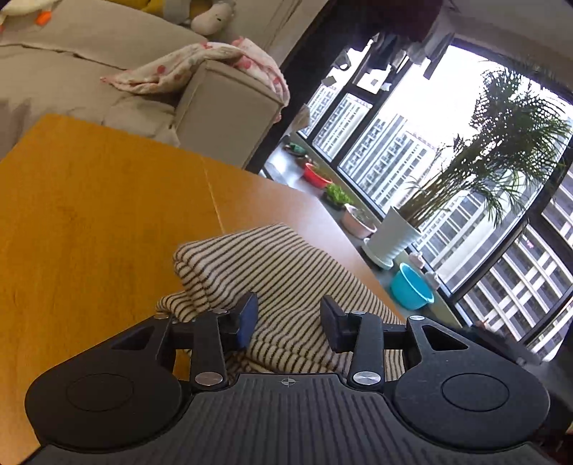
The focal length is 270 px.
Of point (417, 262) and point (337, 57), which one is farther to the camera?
point (417, 262)

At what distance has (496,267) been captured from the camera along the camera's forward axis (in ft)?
5.046

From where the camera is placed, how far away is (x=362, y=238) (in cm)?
208.4

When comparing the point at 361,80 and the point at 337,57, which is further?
the point at 361,80

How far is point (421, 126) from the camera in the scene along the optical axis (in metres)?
2.118

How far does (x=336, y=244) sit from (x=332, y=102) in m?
3.255

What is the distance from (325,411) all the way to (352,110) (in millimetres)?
3281

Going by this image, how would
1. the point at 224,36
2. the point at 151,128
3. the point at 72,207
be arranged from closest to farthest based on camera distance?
the point at 72,207
the point at 151,128
the point at 224,36

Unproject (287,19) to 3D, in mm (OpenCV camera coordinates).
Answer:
(6, -873, 810)

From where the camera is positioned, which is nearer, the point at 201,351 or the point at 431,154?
the point at 201,351

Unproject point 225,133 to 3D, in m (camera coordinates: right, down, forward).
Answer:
(-0.157, -0.265, 0.641)

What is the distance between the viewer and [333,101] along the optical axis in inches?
122.32

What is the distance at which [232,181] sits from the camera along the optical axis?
1.259 ft

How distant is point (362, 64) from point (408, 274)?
2.407m

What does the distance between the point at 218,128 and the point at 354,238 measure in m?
1.606

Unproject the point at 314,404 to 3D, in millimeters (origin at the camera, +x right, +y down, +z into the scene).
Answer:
(6, 38, 53)

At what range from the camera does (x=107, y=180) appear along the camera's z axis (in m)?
0.222

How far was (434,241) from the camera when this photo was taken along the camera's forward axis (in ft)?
6.458

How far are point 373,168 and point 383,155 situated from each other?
168 millimetres

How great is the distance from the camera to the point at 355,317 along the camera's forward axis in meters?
0.101

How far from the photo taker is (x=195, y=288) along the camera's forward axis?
5.32 inches

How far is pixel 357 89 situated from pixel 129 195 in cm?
321.5

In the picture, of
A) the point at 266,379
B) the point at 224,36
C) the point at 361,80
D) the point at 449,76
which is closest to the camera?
the point at 266,379
